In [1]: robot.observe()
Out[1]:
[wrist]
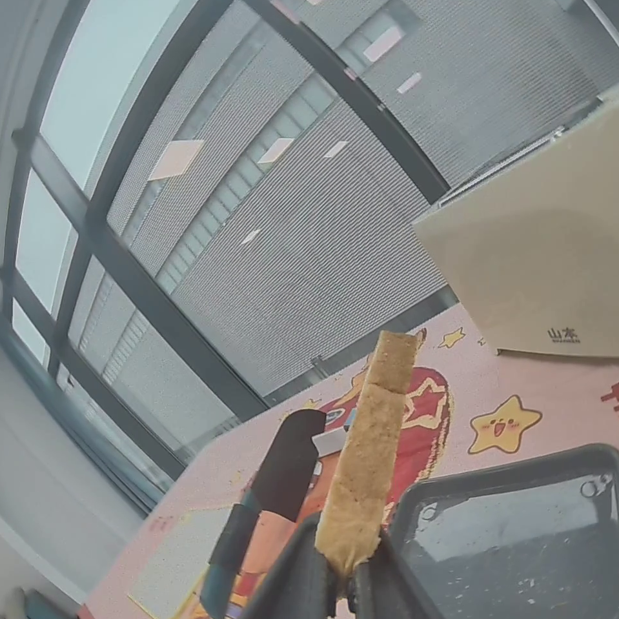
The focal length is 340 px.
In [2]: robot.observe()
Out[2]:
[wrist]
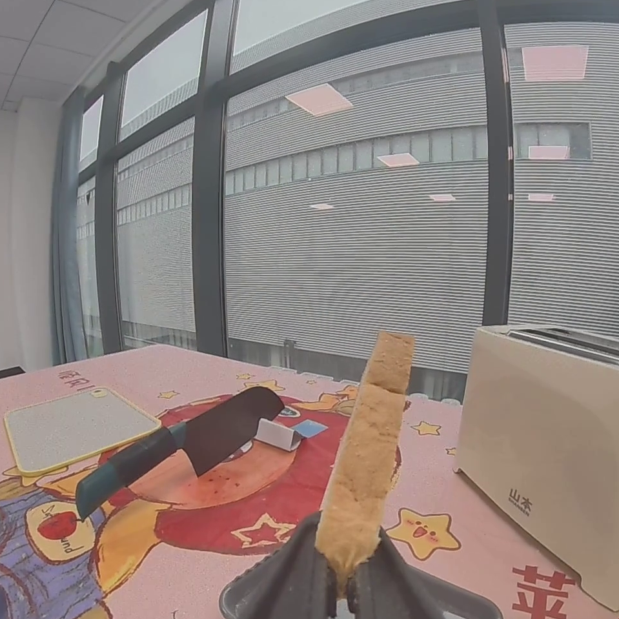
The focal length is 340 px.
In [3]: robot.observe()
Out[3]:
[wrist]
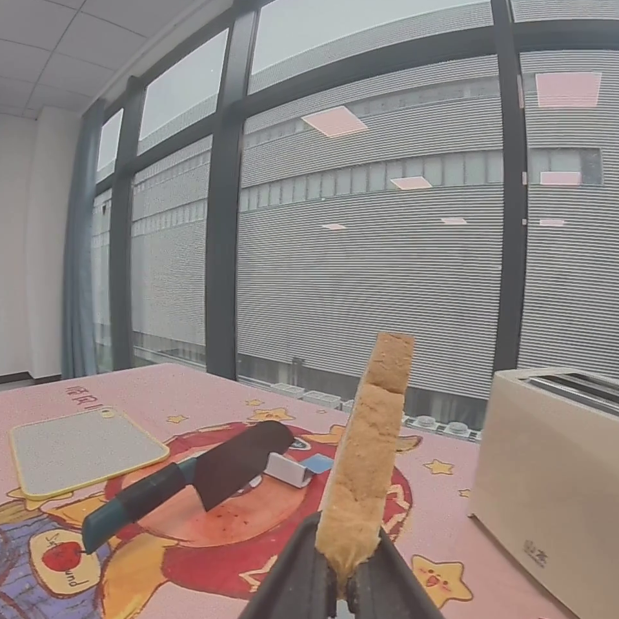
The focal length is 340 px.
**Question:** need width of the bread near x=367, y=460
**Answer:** 0.016 meters.

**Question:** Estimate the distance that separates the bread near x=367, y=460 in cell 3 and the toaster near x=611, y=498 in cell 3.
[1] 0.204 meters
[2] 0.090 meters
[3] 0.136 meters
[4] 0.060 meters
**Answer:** 1

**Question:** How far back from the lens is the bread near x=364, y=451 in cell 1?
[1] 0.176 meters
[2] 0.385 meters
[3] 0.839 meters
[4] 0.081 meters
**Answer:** 4

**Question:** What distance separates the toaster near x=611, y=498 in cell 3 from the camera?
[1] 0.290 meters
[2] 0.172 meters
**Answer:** 2

